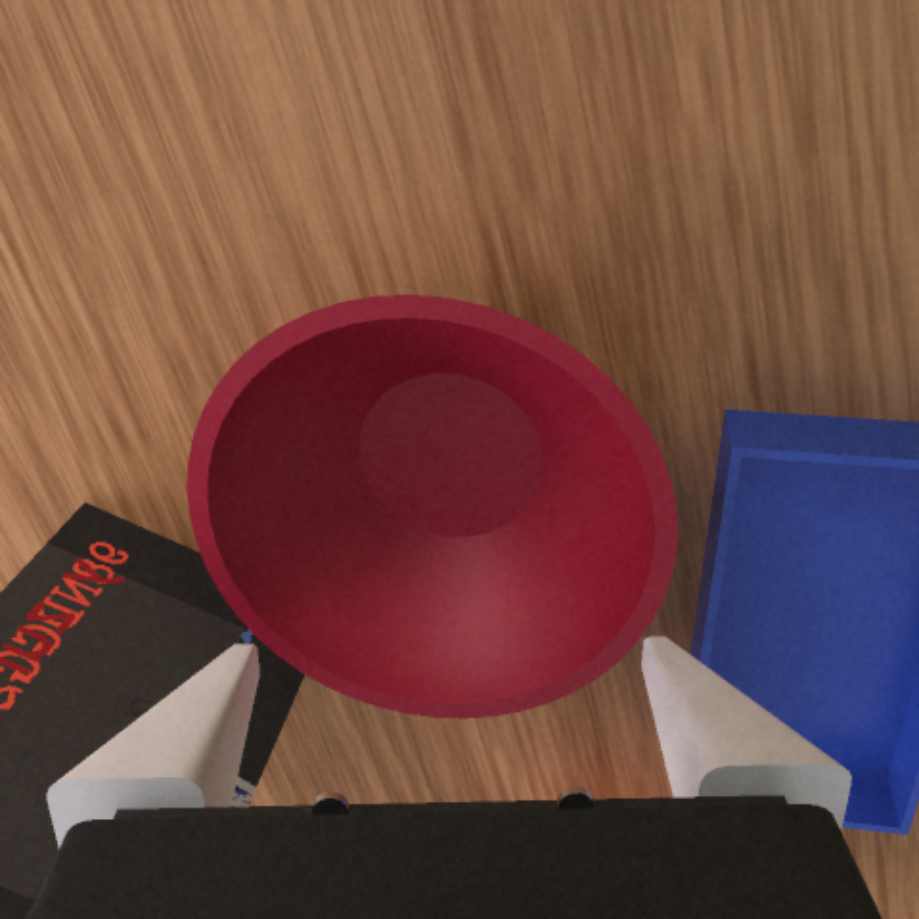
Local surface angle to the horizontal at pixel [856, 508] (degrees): 0
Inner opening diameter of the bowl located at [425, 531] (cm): 9.7
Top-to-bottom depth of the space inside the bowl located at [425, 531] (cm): 3.3
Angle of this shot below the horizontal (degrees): 60
